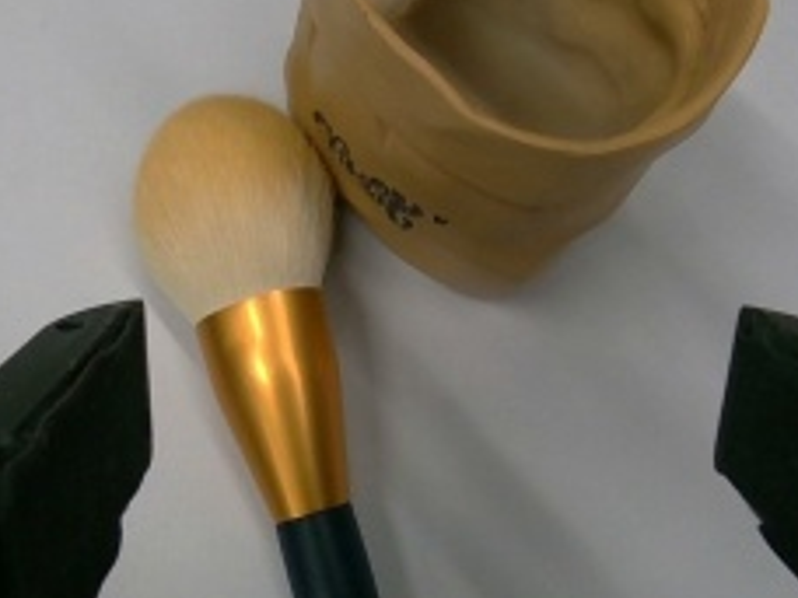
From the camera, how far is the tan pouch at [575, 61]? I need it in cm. Roughly 18.3 centimeters
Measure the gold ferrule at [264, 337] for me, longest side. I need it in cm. Roughly 4.5 centimeters
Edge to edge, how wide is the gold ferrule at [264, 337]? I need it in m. Roughly 0.023 meters
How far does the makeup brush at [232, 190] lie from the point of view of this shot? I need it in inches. Roughly 6.2 inches
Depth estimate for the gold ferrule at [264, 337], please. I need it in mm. Roughly 158 millimeters
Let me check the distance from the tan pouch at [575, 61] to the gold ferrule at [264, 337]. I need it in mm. Roughly 100 millimeters
